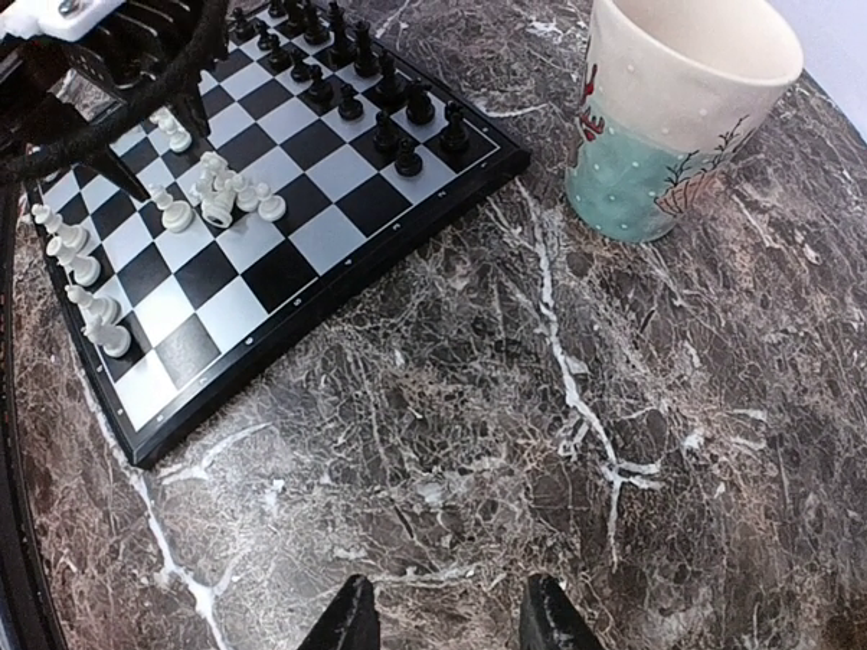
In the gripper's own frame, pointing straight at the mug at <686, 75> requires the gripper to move up.
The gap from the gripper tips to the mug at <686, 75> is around 7 in.
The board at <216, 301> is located 8 in from the end effector's fingertips.
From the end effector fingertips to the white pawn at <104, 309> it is 10 in.
